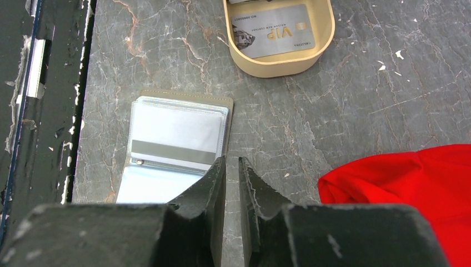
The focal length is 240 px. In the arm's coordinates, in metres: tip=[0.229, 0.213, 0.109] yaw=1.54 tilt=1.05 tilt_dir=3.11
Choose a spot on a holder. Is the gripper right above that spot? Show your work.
Holder: pixel (172, 150)
Spot straight below the gripper: (232, 166)
Error right in the picture ≈ -0.060 m
Error up in the picture ≈ 0.015 m
Picture right, in the arm's axes = (cos(yaw), sin(yaw)) = (cos(1.54), sin(1.54)) = (0.031, 1.000)
Picture up, in the arm's axes = (-sin(yaw), cos(yaw)) = (-1.000, 0.031)
Move = error right × picture right + error up × picture up = -0.060 × (0.031, 1.000) + 0.015 × (-1.000, 0.031) = (-0.017, -0.060) m
New position = tip + move = (0.229, 0.213) + (-0.017, -0.060) = (0.212, 0.153) m
Distance to move = √((-0.017)² + (-0.060)²) = 0.062 m
Lined up (within 0.02 m)? 0.062 ≥ 0.02, so no
